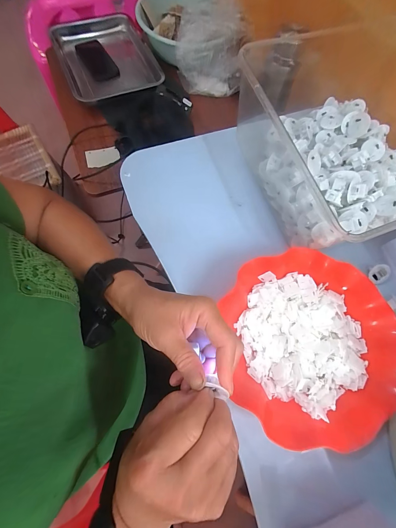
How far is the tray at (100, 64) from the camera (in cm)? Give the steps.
Edges: (62, 67), (147, 45)
Physical span ≈ 25.6 cm
Span in the image = √((147 - 62)² + (67 - 45)²) = 88 px
Focal length ≈ 250 px
Distance = focal length · physical span / span in the image = 250 · 25.6 / 88 = 72.7 cm
